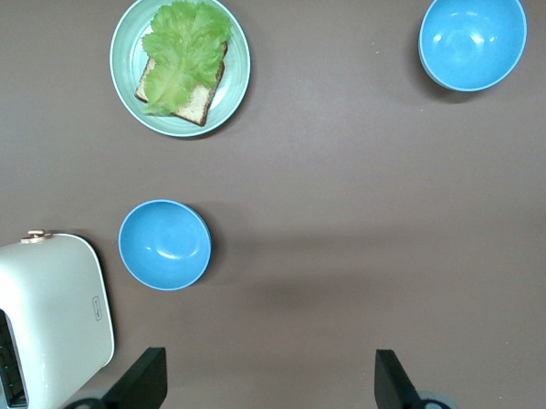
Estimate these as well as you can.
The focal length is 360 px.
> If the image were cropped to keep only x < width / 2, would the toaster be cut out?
No.
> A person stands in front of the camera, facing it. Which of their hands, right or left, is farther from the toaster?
Left.
